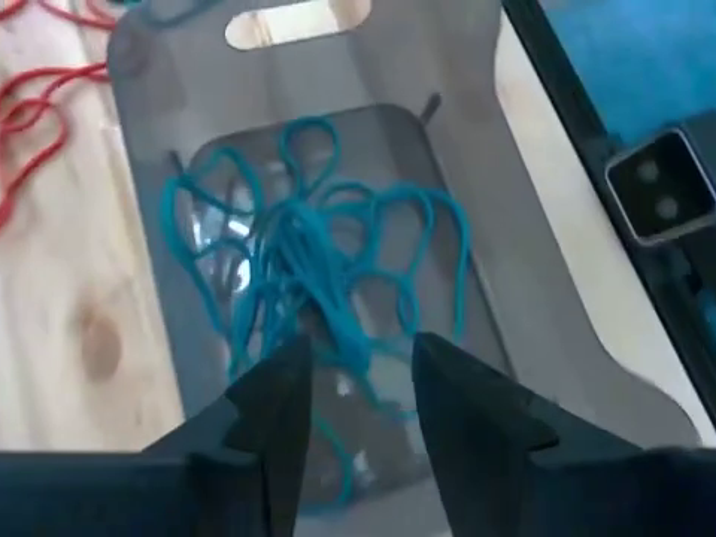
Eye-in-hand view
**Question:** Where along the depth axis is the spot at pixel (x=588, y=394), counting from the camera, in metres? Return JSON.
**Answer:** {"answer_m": 0.225}

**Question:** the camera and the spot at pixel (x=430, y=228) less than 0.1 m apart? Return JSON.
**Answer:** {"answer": false}

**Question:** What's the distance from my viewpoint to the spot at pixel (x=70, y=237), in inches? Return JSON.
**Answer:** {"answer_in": 8.1}

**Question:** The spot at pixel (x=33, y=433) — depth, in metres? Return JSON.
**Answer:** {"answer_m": 0.185}

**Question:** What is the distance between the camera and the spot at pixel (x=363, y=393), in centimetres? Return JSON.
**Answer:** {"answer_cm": 20.8}

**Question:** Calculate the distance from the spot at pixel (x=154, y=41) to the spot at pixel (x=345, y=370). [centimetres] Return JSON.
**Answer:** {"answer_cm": 18.9}

